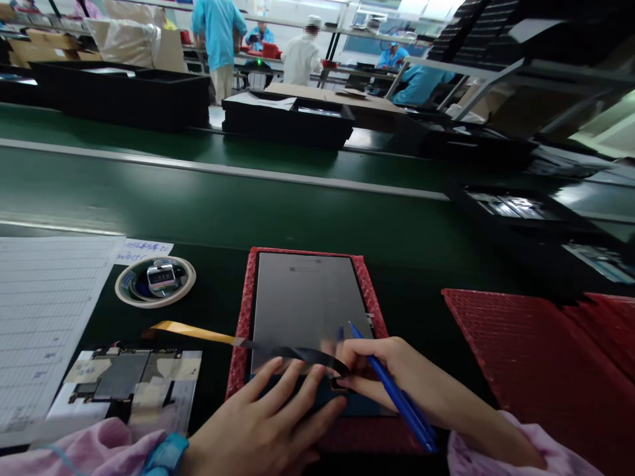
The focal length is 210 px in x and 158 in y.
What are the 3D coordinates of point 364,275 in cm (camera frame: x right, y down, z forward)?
(7.3, 8.2, 36.4)

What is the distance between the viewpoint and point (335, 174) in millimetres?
1558

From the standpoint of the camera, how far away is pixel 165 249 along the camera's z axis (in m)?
0.291

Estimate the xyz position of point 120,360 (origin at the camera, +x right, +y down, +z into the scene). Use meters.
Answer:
(-0.212, 0.179, 0.175)

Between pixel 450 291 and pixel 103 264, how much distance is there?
0.558 m

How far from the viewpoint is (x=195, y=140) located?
2.616ft

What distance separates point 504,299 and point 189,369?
501mm

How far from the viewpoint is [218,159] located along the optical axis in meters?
0.817

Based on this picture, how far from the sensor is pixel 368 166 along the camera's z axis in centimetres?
146.5

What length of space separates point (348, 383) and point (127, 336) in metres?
0.256

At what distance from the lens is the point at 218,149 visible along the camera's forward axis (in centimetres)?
83.1

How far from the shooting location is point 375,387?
21.0 centimetres

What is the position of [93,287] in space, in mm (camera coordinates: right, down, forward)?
(-307, 91, 218)

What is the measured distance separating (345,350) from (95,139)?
3.697 feet

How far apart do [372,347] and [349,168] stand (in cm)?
150.7

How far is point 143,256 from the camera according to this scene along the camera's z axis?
272 millimetres

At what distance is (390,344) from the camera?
22.3 cm
